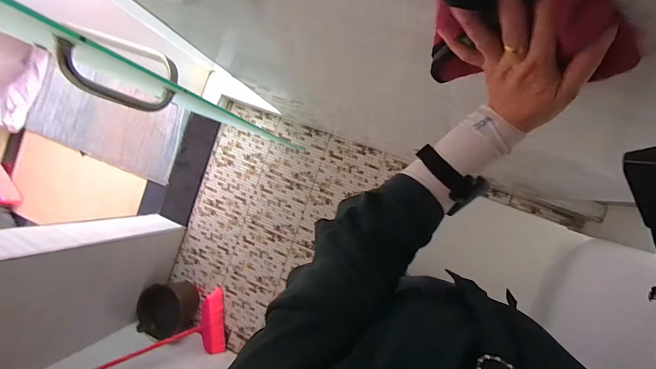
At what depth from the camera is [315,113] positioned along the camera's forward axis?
1.452 m

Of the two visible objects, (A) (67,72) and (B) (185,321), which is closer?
(A) (67,72)

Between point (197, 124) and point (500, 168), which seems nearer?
point (500, 168)

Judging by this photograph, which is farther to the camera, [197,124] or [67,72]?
[197,124]

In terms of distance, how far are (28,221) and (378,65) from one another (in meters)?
2.169

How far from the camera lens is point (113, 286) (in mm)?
1381

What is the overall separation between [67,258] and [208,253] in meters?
0.575

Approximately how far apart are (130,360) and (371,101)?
155.9 cm

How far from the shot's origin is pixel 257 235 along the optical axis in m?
1.480

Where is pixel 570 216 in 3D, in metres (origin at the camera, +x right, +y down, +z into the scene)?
(1.013, 0.135, 1.177)

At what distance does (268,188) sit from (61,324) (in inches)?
42.45

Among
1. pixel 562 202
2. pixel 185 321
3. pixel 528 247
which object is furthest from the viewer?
pixel 185 321

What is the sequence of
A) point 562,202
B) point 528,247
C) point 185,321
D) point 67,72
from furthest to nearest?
point 185,321, point 562,202, point 528,247, point 67,72

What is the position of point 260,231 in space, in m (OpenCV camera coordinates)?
(-0.355, 0.249, 1.483)

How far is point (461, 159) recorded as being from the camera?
33.0 cm

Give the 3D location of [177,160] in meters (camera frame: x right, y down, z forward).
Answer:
(-0.847, -0.132, 1.583)

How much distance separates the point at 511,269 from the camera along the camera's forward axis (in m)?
0.886

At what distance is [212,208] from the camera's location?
1.544 metres

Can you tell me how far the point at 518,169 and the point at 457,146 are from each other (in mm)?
1121

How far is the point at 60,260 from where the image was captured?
111.0cm

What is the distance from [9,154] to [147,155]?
90.1 centimetres

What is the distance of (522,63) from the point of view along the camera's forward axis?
0.260m

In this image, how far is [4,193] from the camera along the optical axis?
165.1cm
